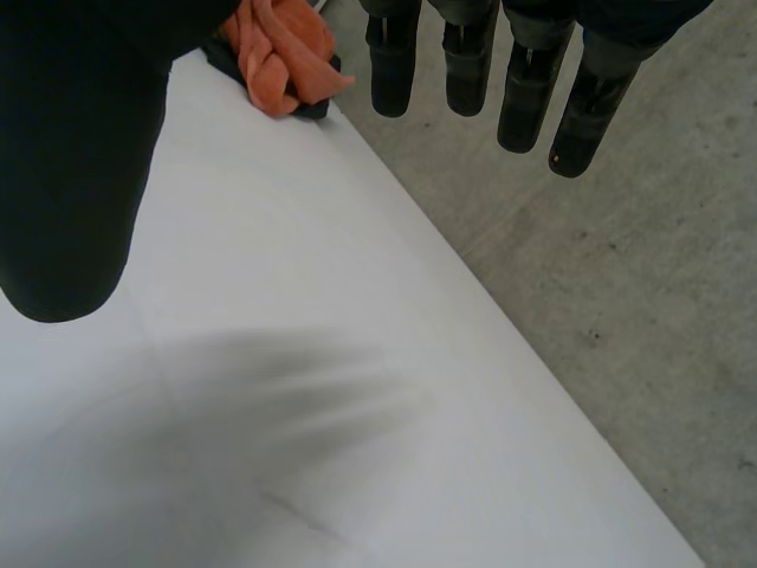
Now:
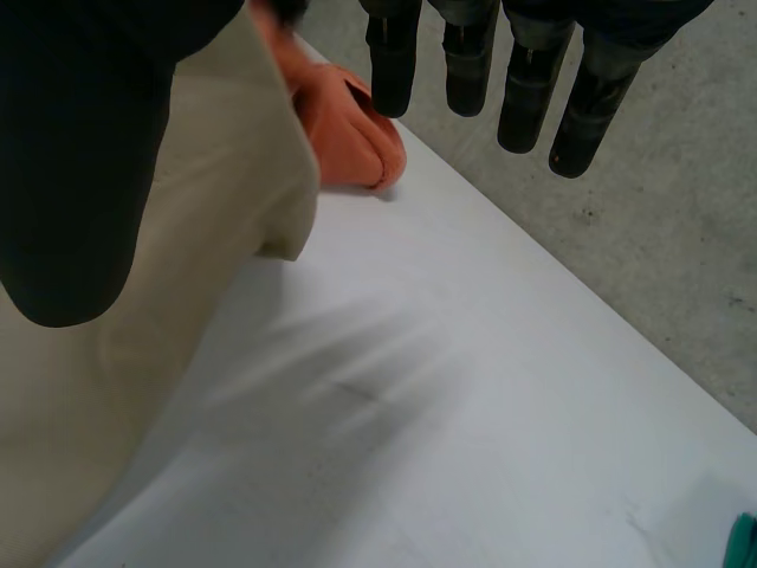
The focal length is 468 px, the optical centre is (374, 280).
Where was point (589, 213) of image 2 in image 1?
[596, 335]
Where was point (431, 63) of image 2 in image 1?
[458, 154]
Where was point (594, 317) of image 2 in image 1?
[588, 451]
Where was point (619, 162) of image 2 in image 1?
[634, 289]
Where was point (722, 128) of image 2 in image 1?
[746, 276]
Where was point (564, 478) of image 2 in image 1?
out of view
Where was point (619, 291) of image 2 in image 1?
[617, 425]
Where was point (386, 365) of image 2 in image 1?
[346, 480]
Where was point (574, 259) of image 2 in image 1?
[573, 380]
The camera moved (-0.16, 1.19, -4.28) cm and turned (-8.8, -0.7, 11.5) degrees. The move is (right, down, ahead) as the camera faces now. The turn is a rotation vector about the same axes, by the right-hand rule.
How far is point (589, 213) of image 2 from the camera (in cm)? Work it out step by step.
Same point in image 1: (596, 335)
Lens distortion: small
Corrected for the turn = (596, 335) rotated by (8.8, 0.7, -11.5) degrees = (603, 217)
Parallax in x = 603 - 589 = 14 px
Pixels from centre = 603 - 374 = 229 px
Depth = (focal length × move right - pixels from centre × move ahead) / parallax = (468 × (-0.16) - 229 × (-4.28)) / 14 = (-74.88 - (-980.12)) / 14 = 905.24 / 14 = 64.7 cm
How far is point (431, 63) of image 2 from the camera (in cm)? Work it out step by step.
Same point in image 1: (458, 154)
Lens distortion: small
Corrected for the turn = (458, 154) rotated by (8.8, 0.7, -11.5) degrees = (433, 57)
Parallax in y = 57 - 63 = -6 px, too small to triangulate
Depth by eye ≈ 73.5 cm
